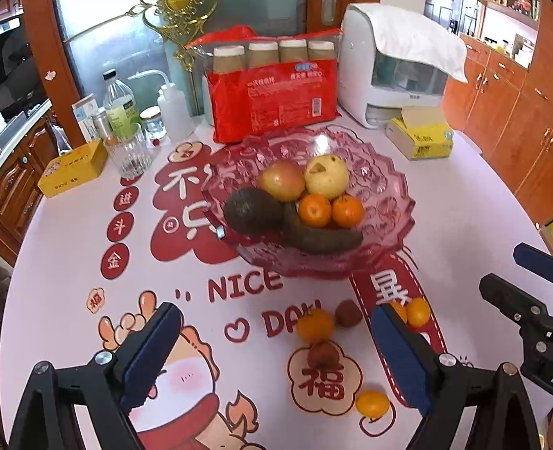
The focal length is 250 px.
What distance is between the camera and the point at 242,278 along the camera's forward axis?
1.009 feet

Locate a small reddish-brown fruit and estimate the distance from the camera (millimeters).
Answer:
[348, 313], 260 millimeters

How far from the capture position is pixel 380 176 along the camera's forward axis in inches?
13.83

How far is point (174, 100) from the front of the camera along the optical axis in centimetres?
44.8

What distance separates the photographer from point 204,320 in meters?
0.272

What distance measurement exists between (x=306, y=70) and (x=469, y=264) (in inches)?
17.91

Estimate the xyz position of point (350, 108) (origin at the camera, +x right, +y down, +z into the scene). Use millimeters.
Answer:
(174, -274, 529)

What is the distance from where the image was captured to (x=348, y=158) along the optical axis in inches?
15.26

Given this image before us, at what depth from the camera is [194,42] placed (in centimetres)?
34.1

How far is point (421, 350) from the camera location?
0.070m

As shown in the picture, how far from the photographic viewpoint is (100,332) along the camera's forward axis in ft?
0.824

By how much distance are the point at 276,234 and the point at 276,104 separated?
280mm

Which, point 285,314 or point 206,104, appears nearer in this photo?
point 285,314

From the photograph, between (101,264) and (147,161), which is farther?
(147,161)

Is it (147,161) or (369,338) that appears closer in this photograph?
(369,338)

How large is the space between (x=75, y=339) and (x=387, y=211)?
0.469m

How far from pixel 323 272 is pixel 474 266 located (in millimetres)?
284

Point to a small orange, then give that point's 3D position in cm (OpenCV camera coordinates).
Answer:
(373, 404), at (9.7, 17.6, 18.9)

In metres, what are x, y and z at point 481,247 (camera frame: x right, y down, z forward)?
(0.358, 0.034, 0.329)
